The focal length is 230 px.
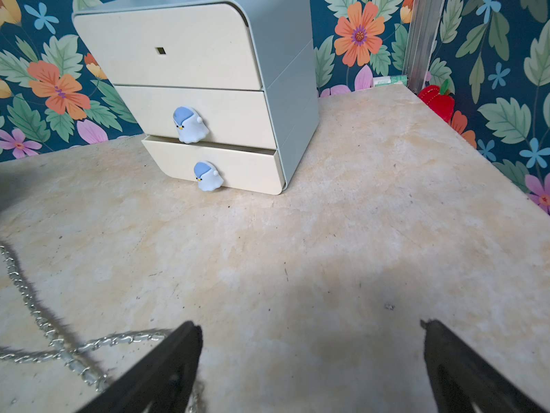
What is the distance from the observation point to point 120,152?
39.7 centimetres

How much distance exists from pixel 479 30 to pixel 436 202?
0.238 metres

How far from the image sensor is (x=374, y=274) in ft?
0.611

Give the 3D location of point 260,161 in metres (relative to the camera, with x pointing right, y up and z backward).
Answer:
(-0.013, 0.043, -0.235)

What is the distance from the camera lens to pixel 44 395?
0.185 metres

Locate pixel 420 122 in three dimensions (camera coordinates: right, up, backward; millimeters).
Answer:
(213, 114, -311)

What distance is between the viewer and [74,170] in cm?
38.6

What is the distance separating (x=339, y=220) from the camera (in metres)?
0.229

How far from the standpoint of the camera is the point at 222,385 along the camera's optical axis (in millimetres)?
163

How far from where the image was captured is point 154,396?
76mm

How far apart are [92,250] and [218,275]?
0.151m

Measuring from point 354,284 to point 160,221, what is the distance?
220 mm

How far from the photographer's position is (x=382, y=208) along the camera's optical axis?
22.7 centimetres

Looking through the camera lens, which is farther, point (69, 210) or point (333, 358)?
point (69, 210)

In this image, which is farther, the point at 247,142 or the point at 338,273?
the point at 247,142

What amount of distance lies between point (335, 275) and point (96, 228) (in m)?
0.274

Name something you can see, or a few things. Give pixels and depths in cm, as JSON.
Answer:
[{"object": "cream drawer cabinet", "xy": [208, 107], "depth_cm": 22.1}]

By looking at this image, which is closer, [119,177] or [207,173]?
[207,173]
